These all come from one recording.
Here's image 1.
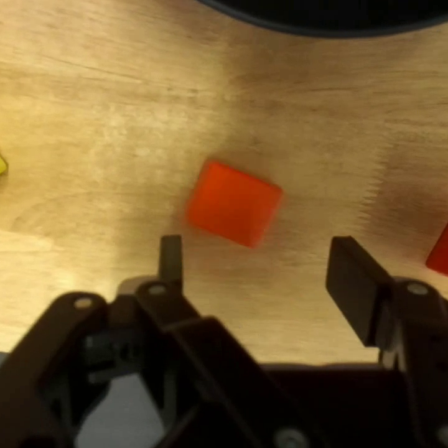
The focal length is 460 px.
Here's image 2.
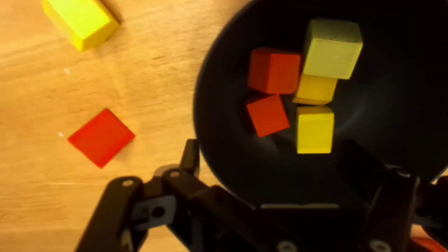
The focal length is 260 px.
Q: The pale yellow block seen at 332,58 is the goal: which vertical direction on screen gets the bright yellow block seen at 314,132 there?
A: Up
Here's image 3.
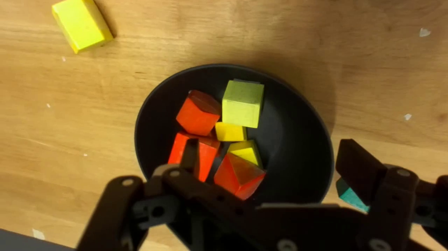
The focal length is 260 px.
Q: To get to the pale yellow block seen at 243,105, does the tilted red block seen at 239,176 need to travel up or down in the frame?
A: Up
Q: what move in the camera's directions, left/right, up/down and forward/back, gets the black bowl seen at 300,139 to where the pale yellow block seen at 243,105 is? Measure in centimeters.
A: Left 5.6cm, up 3.1cm and back 2.3cm
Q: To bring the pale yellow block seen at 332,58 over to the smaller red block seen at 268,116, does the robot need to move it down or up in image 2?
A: Down
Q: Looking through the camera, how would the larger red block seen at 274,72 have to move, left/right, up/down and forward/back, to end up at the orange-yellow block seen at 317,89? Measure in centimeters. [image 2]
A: Right 3.5cm, down 1.0cm and forward 1.6cm
